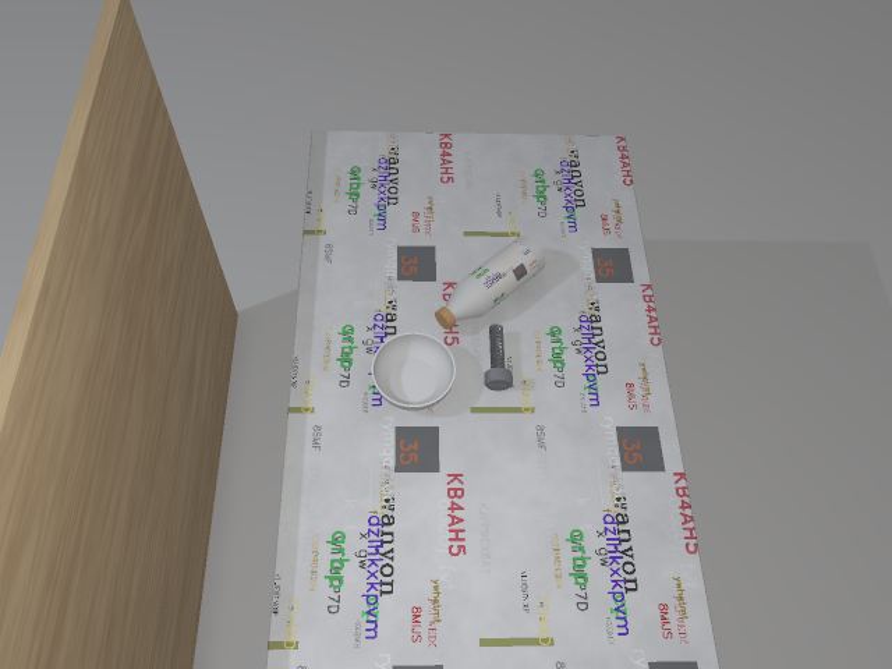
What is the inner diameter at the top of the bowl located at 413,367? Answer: 0.106 meters
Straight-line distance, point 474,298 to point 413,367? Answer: 0.126 meters
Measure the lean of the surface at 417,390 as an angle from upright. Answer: 90 degrees
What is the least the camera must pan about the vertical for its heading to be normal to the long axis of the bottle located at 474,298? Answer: 42 degrees
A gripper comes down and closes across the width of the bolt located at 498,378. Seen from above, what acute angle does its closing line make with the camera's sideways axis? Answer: 5 degrees
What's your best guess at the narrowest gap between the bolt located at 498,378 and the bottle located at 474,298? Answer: 0.019 meters
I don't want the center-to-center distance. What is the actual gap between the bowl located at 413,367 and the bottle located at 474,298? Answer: 0.028 meters
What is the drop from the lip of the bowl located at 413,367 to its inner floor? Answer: 0.034 meters
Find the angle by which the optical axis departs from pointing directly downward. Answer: 30 degrees
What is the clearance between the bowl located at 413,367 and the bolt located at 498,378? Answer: 0.041 meters
